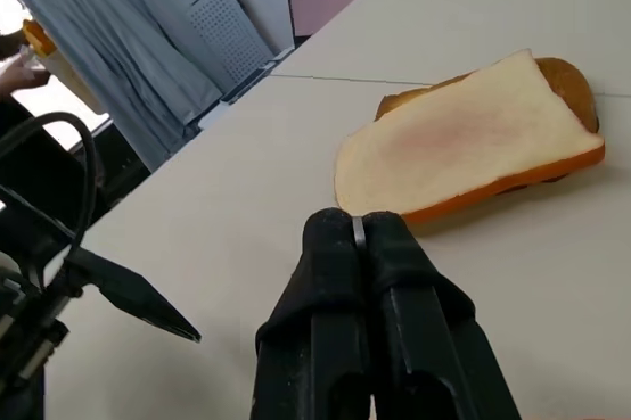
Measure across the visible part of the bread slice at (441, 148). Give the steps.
Real span ≈ 12.7 cm
Edge pixels: (335, 187), (564, 105)
Apparent span = √((564 - 335)² + (187 - 105)²) = 243 px
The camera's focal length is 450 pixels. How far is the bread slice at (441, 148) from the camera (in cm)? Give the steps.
Distance from the camera = focal length · real span / apparent span = 450 · 12.7 / 243 = 23.5 cm
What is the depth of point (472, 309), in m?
0.07
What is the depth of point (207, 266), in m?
0.34
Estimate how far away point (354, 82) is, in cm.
45.1
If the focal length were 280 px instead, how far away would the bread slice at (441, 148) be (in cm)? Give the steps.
Distance from the camera = focal length · real span / apparent span = 280 · 12.7 / 243 = 14.6 cm
